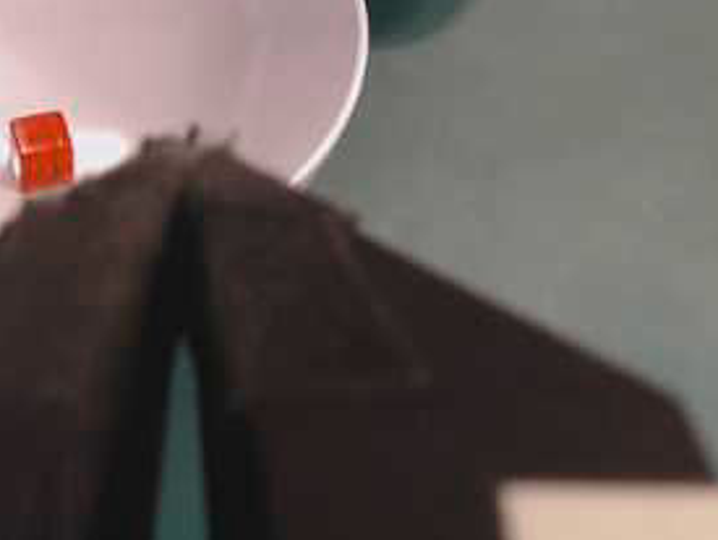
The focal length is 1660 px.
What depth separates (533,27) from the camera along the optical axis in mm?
451

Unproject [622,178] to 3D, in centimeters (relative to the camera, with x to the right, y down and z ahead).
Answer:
(6.5, -2.3, 42.4)

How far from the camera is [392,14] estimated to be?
0.448m

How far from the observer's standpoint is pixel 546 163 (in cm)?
42.4

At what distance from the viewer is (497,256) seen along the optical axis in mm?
406

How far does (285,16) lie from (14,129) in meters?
0.069

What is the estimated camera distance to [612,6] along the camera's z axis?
459 millimetres

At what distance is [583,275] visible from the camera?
1.330 feet

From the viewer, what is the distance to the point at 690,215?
41.9 cm

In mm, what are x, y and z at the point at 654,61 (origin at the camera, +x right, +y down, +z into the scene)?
(78, -56, 448)

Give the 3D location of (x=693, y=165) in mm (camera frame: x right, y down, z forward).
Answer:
(84, -27, 429)

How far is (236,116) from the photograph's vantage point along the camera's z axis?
398mm

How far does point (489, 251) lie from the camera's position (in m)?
0.407
